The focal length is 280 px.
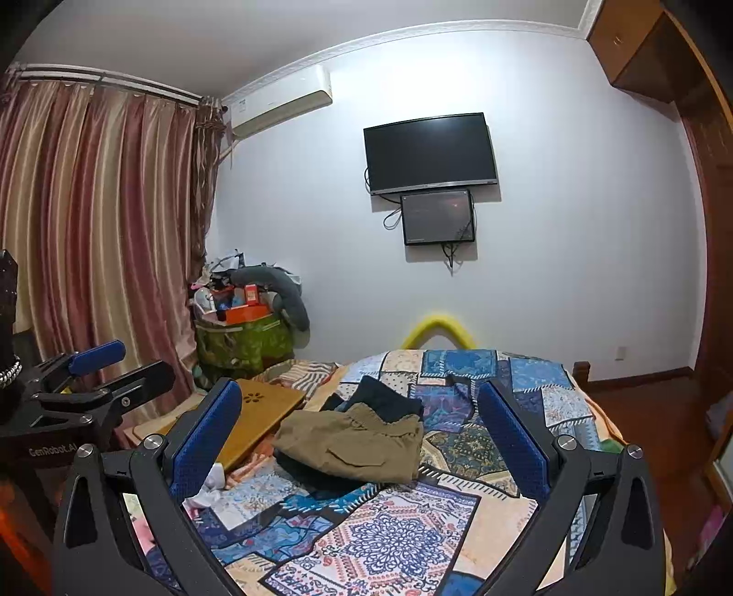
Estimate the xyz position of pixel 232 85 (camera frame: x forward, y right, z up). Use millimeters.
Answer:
(1630, -1029, 1794)

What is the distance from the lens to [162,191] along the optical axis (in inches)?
59.58

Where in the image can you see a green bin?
(243, 344)

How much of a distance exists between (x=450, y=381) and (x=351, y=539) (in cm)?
61.3

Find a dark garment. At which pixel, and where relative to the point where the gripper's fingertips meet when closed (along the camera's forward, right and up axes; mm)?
[389, 399], offset (552, 79, -201)

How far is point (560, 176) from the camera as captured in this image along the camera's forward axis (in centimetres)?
120.5

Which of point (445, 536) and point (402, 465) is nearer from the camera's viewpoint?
point (445, 536)

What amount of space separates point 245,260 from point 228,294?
36.4cm

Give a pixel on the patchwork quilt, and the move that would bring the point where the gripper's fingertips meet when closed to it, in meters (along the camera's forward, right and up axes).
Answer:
[395,531], offset (0.167, 0.050, -0.276)

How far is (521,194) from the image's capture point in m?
1.322

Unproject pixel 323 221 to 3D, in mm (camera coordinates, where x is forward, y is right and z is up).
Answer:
(1772, -223, 537)

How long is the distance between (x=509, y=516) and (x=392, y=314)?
1.461 m

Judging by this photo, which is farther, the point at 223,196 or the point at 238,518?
the point at 223,196

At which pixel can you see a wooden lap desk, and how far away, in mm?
(257, 413), 820 mm

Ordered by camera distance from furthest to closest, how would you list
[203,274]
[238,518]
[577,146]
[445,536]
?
[203,274]
[577,146]
[238,518]
[445,536]

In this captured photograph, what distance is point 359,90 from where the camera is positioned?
150.4 centimetres

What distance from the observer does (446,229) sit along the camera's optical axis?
4.757 feet

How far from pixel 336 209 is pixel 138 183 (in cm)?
137.0

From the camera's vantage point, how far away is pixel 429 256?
158.6 centimetres

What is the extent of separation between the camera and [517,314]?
1.458 m

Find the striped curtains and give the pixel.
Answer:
(91,239)

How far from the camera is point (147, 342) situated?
1.365 m
